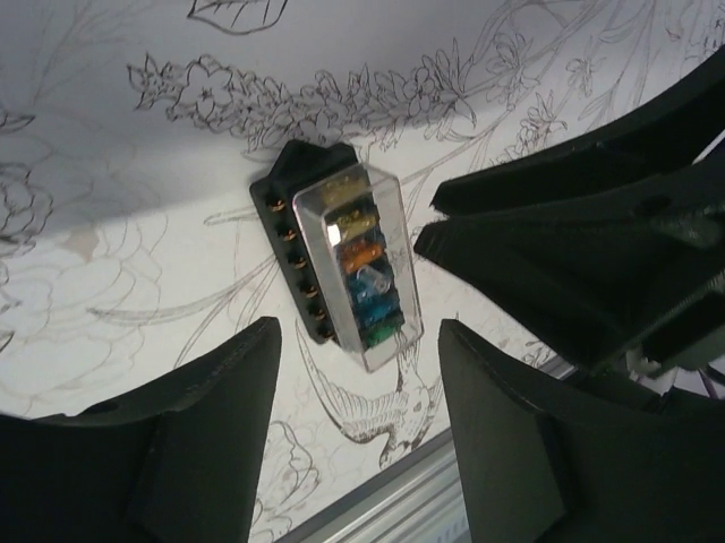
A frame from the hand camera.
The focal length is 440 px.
The point at (26, 149) appears at a camera distance of 14 cm.
The point at (244, 246) appears at a camera distance of 20 cm.
The point at (700, 199) appears at a camera distance of 11 cm.
The point at (252, 125) appears at a camera distance of 18 cm.
